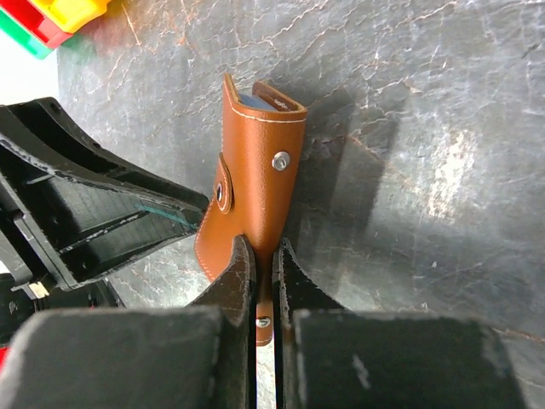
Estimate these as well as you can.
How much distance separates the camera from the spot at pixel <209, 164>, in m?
0.22 m.
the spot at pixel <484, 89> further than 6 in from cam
Nope.
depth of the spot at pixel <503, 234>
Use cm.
10 cm.
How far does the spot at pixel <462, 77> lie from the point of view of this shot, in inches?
4 in.
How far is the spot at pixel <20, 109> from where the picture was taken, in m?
0.19 m.
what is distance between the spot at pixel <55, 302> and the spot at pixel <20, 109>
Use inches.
14 in.
